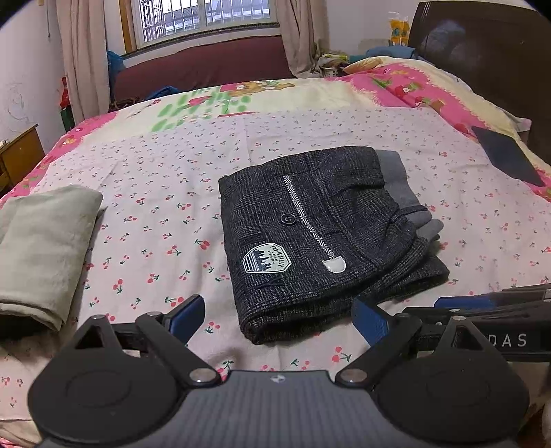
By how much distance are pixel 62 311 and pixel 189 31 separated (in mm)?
2580

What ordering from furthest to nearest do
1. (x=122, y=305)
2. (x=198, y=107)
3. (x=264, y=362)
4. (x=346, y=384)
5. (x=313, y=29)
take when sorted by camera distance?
(x=313, y=29)
(x=198, y=107)
(x=122, y=305)
(x=264, y=362)
(x=346, y=384)

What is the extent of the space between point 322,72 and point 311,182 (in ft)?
6.675

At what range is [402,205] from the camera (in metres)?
0.271

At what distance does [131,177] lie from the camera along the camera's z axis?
0.412m

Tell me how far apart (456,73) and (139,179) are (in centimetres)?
134.0

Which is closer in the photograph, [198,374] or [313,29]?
[198,374]

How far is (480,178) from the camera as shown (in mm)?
381

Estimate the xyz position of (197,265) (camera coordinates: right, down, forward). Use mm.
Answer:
(-85, 25, 263)

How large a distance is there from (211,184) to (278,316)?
25.2cm

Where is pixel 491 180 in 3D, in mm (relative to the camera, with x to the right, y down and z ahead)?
(424, -123, 375)

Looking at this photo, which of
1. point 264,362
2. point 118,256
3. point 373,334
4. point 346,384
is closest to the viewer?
point 346,384

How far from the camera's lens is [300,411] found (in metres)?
0.049

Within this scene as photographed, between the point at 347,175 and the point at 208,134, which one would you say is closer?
the point at 347,175

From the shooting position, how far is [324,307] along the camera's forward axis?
205mm

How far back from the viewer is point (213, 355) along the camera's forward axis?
0.624ft

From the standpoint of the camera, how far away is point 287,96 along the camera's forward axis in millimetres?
785

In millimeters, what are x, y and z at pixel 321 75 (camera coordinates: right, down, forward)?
(350, -1377, 1805)

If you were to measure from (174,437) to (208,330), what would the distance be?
177mm

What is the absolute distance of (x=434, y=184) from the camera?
369mm

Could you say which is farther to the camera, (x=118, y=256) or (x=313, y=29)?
(x=313, y=29)

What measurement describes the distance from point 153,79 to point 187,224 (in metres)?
2.166

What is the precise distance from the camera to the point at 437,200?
33.8 cm
